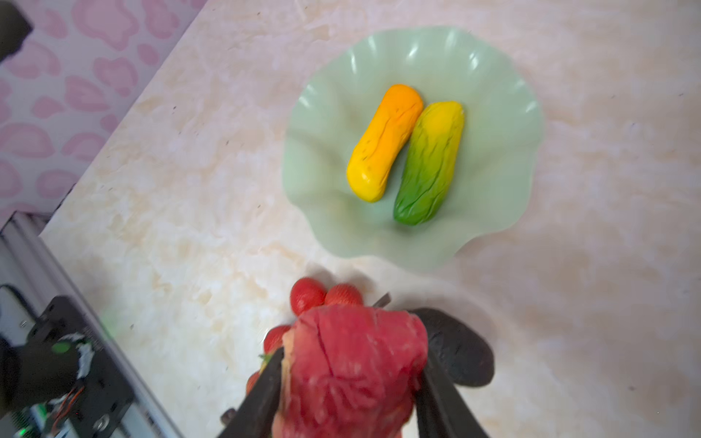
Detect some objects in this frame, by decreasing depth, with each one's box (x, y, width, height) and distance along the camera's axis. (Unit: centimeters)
1. orange yellow toy vegetable: [346, 84, 78, 118]; 23.9 cm
2. red strawberry: [290, 277, 36, 39]; 23.6 cm
3. red strawberry: [263, 325, 28, 30]; 23.3 cm
4. red strawberry: [324, 283, 39, 23]; 22.5 cm
5. yellow green toy vegetable: [394, 101, 71, 124]; 22.1 cm
6. light green scalloped bowl: [283, 27, 261, 244]; 20.8 cm

